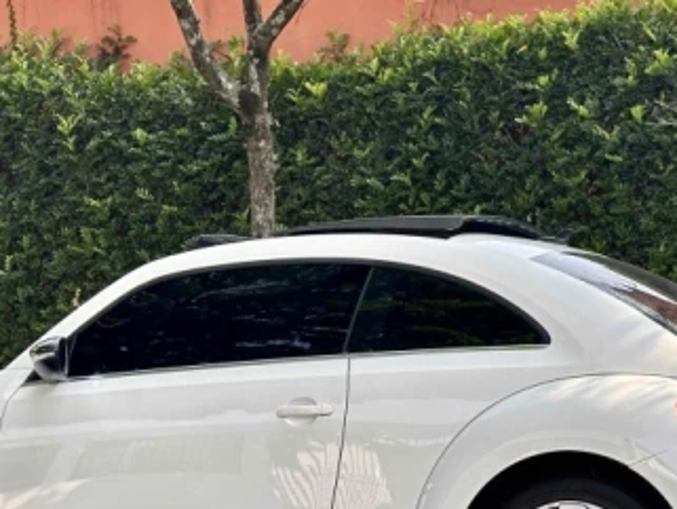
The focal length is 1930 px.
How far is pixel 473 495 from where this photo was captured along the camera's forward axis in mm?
7117

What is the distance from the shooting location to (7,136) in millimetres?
12892

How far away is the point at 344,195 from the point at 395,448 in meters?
4.66

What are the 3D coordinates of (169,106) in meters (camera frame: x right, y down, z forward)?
(-1.07, -0.93, 12.29)

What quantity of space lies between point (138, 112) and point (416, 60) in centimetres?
189

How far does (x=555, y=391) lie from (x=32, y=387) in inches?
90.3

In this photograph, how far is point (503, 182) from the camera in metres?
11.4

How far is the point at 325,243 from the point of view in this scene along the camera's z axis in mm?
7887

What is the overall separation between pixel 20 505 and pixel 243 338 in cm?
115

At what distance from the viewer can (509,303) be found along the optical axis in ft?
24.4

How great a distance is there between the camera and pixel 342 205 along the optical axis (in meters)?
11.8

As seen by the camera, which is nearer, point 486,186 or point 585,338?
point 585,338

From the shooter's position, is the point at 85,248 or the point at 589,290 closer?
the point at 589,290

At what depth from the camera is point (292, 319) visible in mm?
7768

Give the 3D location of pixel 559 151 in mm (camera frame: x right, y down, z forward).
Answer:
(1271, -592, 11127)

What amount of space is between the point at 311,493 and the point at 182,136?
519 centimetres

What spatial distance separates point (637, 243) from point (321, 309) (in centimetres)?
365

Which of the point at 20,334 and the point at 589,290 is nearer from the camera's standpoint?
the point at 589,290

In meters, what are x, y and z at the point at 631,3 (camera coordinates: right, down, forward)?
(1.71, -1.46, 11.36)

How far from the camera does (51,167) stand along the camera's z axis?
12.7m

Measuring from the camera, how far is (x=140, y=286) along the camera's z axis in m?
8.10
